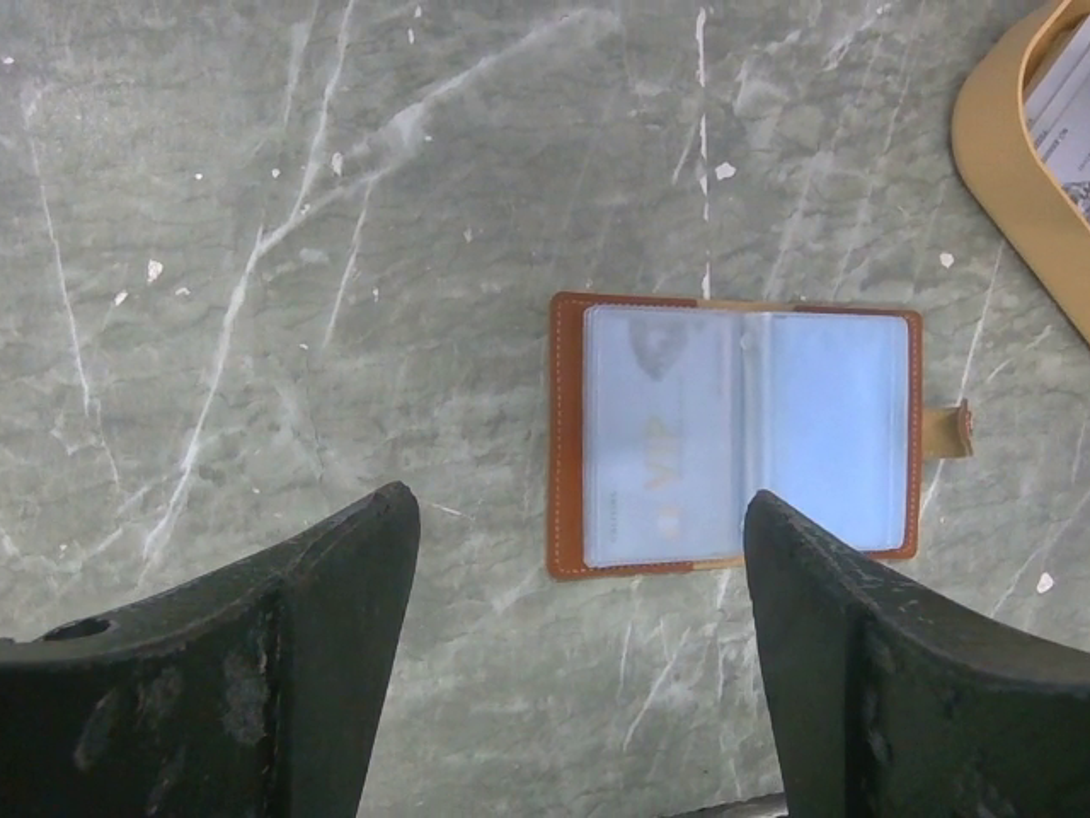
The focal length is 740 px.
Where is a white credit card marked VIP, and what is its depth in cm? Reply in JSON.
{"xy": [663, 365], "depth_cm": 27.4}
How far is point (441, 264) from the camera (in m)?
0.259
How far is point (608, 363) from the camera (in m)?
0.268
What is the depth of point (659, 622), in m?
0.287
